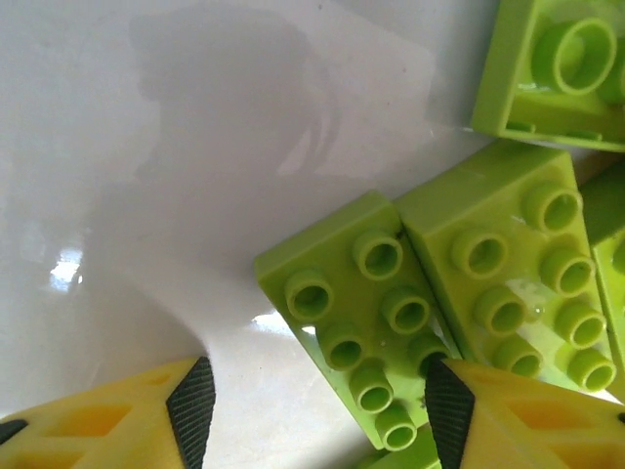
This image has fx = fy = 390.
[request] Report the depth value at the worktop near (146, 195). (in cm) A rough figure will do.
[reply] Approx. 7 cm
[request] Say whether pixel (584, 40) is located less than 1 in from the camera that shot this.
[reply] No
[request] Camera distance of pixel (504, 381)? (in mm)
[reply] Approx. 75 mm
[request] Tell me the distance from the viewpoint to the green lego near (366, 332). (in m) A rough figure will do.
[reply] Approx. 0.08 m
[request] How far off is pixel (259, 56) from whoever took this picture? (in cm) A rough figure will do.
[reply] Approx. 7 cm
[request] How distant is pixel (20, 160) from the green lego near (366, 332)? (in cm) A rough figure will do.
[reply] Approx. 7 cm
